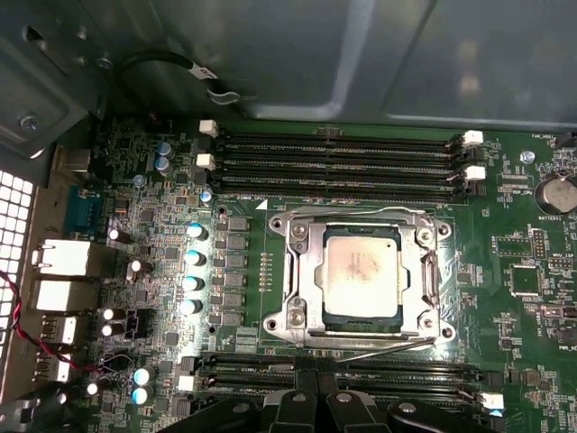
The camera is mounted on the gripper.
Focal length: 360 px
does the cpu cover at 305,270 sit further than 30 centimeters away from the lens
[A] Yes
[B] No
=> [B] No
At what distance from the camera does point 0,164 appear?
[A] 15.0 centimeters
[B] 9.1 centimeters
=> [A] 15.0 centimeters
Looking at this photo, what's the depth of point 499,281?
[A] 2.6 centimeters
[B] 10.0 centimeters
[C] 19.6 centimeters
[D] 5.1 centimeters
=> [C] 19.6 centimeters
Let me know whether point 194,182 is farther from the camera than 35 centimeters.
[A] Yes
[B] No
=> [B] No
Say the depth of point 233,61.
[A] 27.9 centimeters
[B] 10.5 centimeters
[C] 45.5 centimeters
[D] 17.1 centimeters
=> [D] 17.1 centimeters
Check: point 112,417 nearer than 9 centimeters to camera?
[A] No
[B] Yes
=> [A] No
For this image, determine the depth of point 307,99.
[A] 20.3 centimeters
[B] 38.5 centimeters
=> [A] 20.3 centimeters
